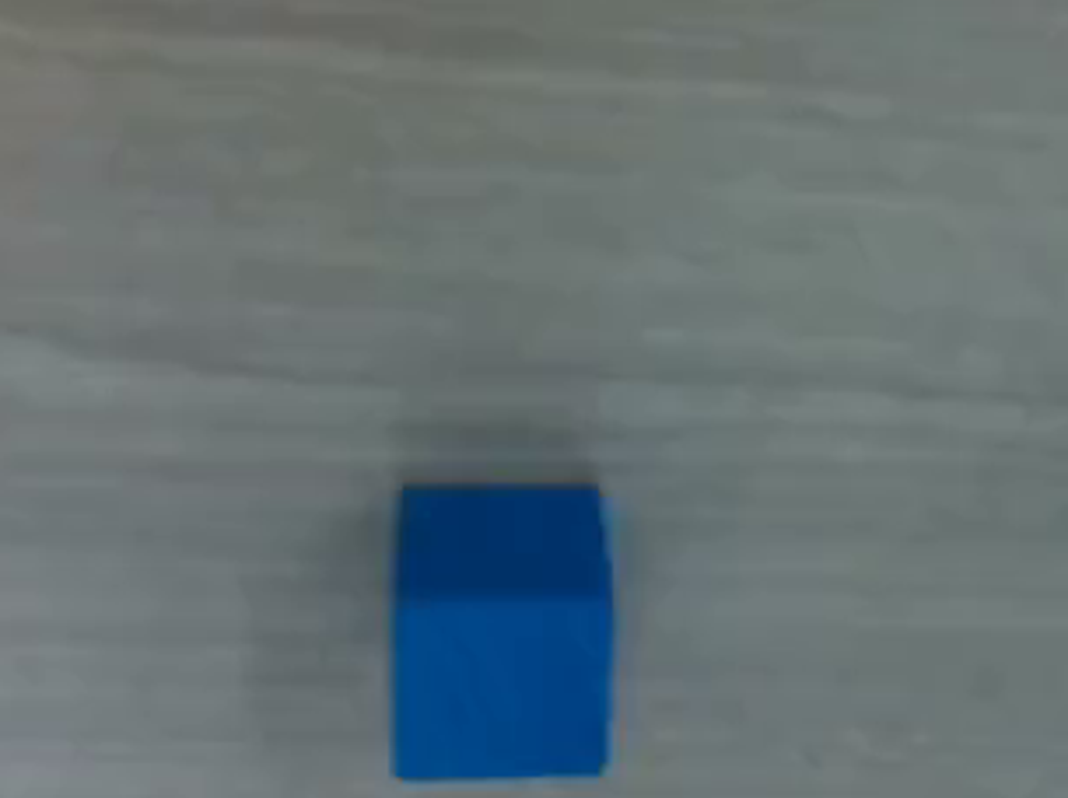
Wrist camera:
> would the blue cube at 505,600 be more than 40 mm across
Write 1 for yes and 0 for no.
0
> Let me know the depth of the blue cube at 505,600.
Approx. 240 mm.
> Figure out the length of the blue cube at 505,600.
Approx. 35 mm.
